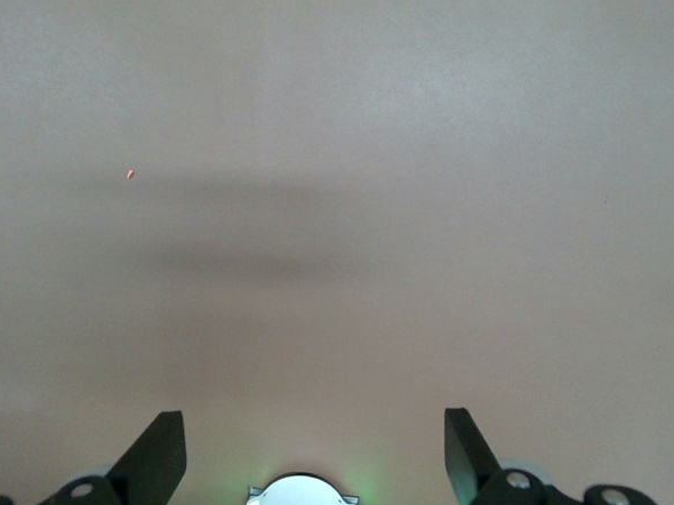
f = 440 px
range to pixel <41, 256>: 64 cm.
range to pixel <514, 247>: 60 cm.
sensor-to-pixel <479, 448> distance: 12 cm.
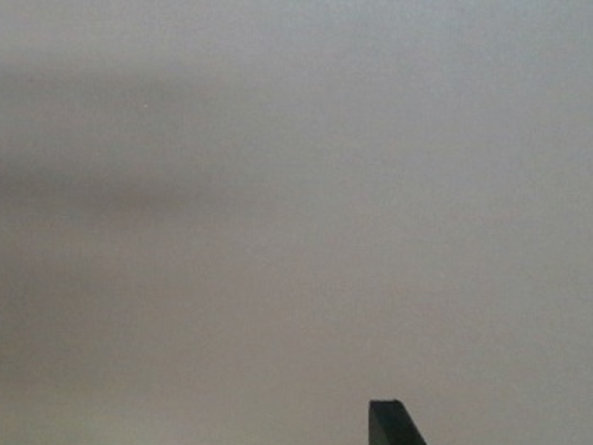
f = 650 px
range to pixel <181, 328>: 67 cm.
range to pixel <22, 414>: 69 cm.
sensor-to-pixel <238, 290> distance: 66 cm.
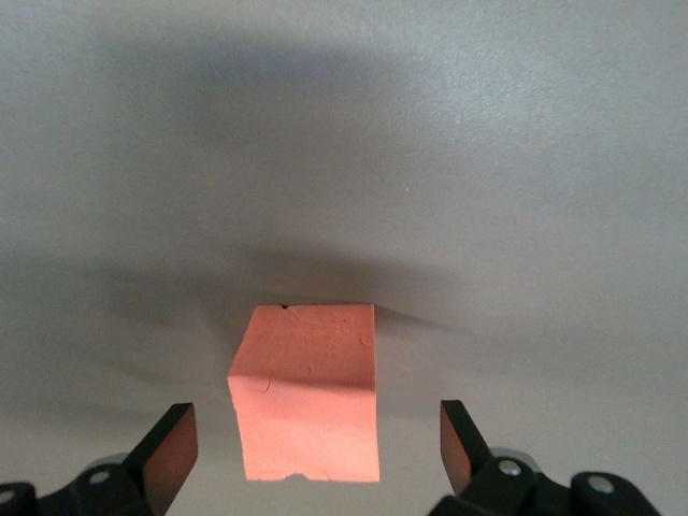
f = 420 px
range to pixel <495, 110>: 17 cm.
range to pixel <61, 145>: 18 cm.
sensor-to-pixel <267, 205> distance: 19 cm.
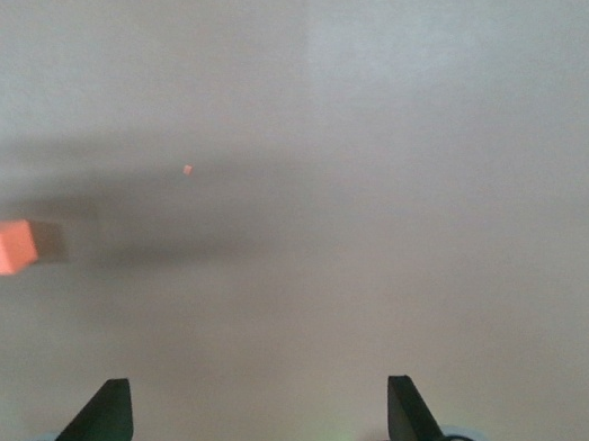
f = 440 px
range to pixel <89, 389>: 70 cm.
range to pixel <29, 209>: 62 cm.
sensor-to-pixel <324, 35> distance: 54 cm.
